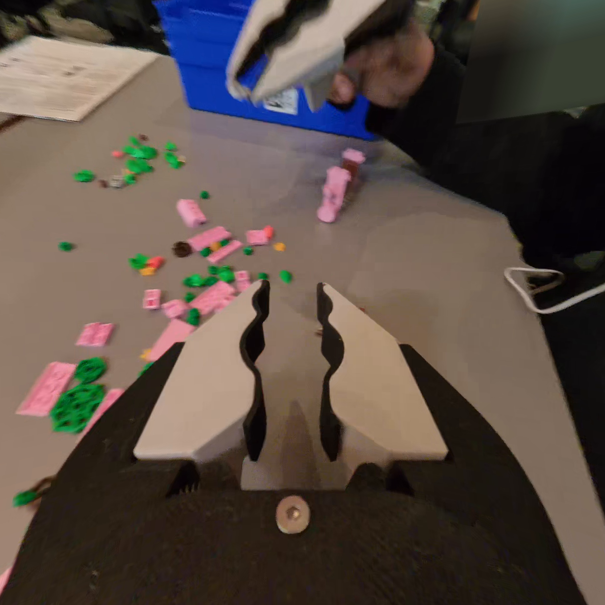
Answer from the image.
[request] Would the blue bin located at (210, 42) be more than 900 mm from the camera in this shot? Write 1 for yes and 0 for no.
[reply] 0
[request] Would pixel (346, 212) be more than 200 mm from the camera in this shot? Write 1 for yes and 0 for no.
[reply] 1
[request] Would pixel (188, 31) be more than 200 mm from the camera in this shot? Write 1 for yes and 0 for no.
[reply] 1
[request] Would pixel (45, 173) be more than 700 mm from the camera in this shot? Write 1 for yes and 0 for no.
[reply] 0
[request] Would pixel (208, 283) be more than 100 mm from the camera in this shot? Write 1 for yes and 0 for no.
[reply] 1
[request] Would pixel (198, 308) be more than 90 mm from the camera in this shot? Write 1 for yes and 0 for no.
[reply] 1
